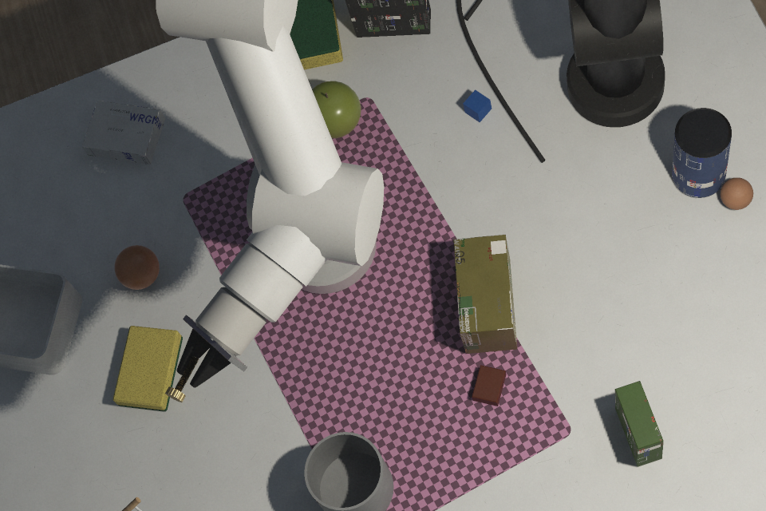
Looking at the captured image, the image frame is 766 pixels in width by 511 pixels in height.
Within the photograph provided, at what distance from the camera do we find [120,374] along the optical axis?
1.875 meters

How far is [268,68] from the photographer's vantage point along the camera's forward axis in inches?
55.97

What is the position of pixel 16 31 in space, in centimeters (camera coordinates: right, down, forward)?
(-69.5, -42.4, 285.4)

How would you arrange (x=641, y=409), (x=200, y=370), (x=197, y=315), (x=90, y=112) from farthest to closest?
(x=90, y=112) → (x=197, y=315) → (x=641, y=409) → (x=200, y=370)

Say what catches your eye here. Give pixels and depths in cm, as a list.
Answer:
- ball [736, 193]: 183.0 cm
- box [638, 423]: 169.8 cm

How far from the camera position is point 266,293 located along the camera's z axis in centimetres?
147.9

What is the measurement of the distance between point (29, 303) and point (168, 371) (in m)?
0.228

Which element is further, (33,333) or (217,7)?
(33,333)

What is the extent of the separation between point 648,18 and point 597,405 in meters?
0.459

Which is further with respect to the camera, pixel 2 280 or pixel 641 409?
pixel 2 280

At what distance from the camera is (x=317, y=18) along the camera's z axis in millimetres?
2016

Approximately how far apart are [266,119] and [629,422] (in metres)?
0.565

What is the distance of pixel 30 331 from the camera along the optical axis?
1939 millimetres

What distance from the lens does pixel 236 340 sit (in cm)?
148.6

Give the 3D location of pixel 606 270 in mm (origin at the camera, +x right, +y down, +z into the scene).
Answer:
(275, 18, 1858)

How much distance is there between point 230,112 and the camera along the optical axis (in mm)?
2023

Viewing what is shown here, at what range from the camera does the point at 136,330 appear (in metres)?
1.895

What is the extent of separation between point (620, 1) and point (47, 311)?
82.8 centimetres
